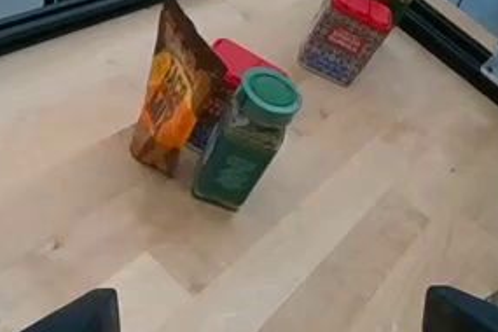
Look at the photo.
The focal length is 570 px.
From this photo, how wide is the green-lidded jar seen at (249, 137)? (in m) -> 0.042 metres
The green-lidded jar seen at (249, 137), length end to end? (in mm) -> 111 millimetres
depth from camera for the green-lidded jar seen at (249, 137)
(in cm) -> 38.7 centimetres
